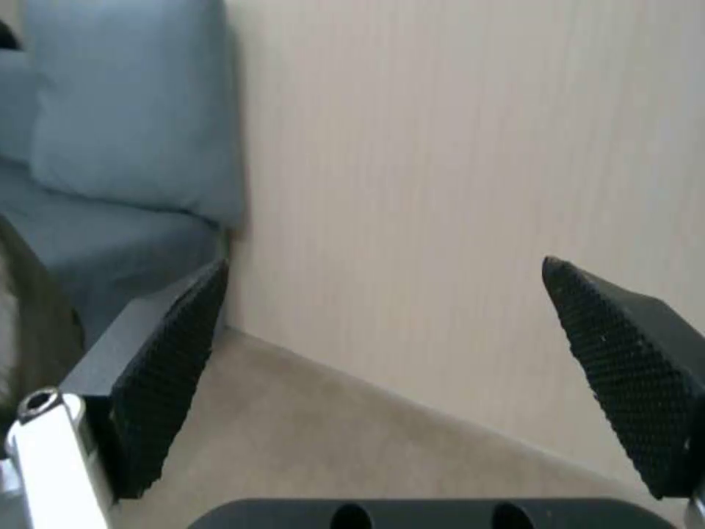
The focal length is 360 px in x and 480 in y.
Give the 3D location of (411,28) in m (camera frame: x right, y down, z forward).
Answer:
(0.110, -0.339, 0.681)

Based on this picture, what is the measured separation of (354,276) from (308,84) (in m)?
0.350

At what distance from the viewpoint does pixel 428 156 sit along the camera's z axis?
2.387 feet

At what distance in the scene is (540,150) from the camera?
0.633 m

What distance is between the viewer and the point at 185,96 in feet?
2.774

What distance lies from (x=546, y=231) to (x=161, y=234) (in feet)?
2.691

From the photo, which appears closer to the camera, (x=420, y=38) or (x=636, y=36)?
(x=636, y=36)

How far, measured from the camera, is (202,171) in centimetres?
88.8

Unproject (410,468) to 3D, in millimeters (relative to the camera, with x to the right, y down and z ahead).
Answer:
(115, 310, 732)

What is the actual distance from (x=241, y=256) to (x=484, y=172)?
682mm

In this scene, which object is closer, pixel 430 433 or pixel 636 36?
pixel 636 36

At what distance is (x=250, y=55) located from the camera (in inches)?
34.05

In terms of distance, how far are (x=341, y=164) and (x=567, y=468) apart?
0.687 m

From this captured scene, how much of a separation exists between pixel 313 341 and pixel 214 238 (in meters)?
0.340

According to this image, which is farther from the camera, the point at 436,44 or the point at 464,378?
the point at 464,378

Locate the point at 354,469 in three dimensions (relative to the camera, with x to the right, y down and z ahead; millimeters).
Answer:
(1, 307, 722)

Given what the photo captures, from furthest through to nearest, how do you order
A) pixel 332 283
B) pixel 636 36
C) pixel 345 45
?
pixel 332 283, pixel 345 45, pixel 636 36

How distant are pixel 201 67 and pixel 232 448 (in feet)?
2.123

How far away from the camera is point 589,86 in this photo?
57.9cm

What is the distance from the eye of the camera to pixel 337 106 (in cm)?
79.2

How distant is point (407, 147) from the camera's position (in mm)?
742

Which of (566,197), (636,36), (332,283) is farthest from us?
(332,283)

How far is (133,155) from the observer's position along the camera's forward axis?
887 millimetres
